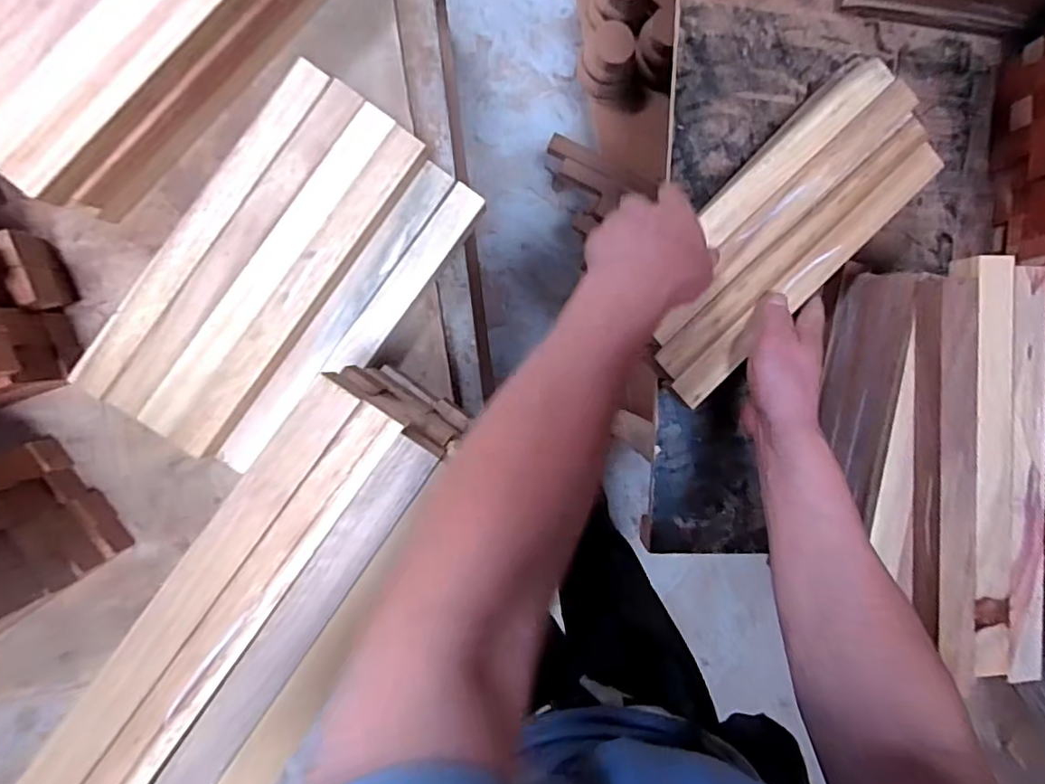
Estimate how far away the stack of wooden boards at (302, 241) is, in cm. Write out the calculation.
Edge pixels: (402, 125), (170, 440)
Physical size: about 35.1 cm
Size in pixels = sqrt((402 - 170)^2 + (440 - 125)^2) = 391 px
Focal length: about 570 px
Depth = focal length * physical size / size in pixels = 570 * 35.1 / 391 = 51.2 cm
